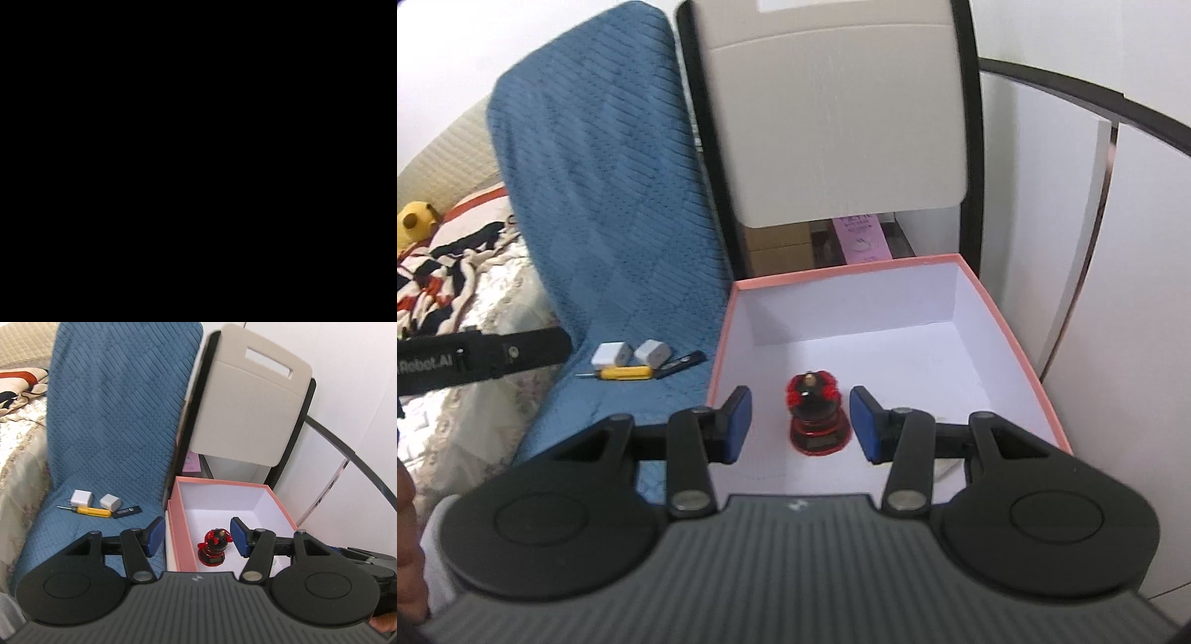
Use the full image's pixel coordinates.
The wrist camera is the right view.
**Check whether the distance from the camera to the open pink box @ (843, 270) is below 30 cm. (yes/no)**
No.

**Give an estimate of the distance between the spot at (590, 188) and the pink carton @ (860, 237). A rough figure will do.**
About 88 cm.

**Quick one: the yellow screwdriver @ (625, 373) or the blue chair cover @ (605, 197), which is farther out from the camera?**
The yellow screwdriver.

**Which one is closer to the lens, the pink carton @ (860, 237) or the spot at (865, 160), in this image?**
The spot at (865, 160).

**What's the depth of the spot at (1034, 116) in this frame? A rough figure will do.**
About 33 cm.

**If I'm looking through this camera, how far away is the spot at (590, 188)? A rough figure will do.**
About 43 cm.

